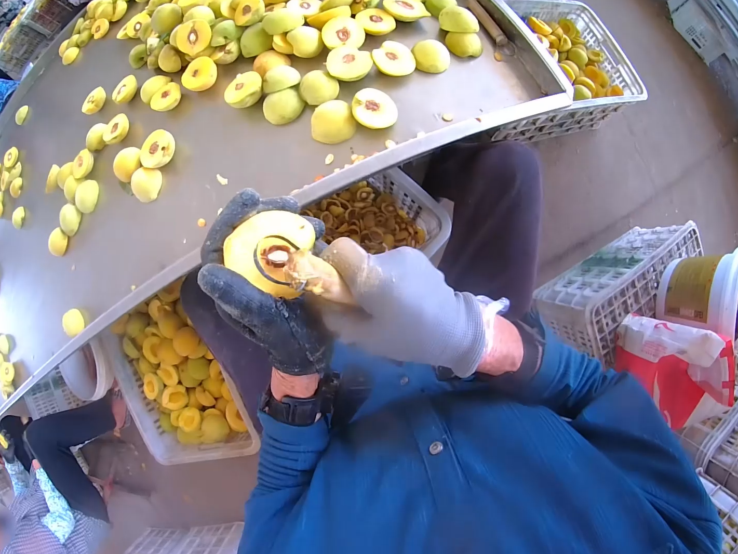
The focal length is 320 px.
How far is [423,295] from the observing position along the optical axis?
0.20 metres

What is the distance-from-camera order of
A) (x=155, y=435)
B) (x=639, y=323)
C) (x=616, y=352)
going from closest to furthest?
(x=639, y=323) < (x=616, y=352) < (x=155, y=435)

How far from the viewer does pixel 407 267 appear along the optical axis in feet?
0.68

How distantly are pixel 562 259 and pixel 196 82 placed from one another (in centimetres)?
101.0

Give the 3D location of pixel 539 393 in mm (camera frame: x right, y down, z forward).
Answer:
(152, 100, 240)

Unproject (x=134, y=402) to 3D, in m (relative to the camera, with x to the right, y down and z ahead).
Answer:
(-0.604, 0.316, 0.613)

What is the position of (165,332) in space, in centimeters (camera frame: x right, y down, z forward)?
(-45.3, 11.8, 60.0)

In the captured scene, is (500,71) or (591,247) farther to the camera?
(591,247)

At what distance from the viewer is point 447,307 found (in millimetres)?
217

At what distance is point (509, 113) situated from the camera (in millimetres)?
366

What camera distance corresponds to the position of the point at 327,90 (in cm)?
40.4

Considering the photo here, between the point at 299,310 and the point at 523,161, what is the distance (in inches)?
12.58

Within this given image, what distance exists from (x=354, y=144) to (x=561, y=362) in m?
0.38

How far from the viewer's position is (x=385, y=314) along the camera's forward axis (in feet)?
0.66

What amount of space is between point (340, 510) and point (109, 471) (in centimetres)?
136.0

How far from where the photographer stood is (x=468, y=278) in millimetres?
404

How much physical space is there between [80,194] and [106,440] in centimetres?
106.9

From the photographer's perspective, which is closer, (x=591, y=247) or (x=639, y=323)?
(x=639, y=323)

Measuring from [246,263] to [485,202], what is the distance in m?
0.30

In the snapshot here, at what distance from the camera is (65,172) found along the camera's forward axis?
436mm

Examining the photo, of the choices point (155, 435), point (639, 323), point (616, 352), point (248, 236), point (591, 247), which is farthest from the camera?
point (591, 247)

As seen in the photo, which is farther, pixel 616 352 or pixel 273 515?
pixel 616 352

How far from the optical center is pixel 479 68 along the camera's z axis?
0.42m
